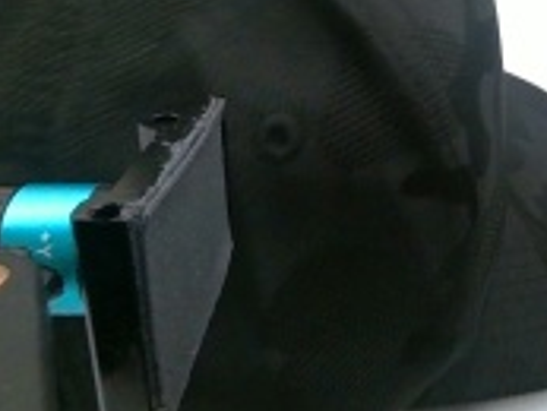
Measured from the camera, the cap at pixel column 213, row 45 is 5.1 in away.
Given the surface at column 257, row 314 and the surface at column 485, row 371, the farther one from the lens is the surface at column 485, row 371.
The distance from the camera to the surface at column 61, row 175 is 5.1 in.
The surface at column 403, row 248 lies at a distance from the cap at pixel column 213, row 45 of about 2.2 in.
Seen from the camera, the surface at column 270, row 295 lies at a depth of 5.5 in.
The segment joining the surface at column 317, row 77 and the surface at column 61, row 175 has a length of 2.0 in.
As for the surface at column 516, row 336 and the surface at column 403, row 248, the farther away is the surface at column 516, row 336.
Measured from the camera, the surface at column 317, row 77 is 5.1 in away.
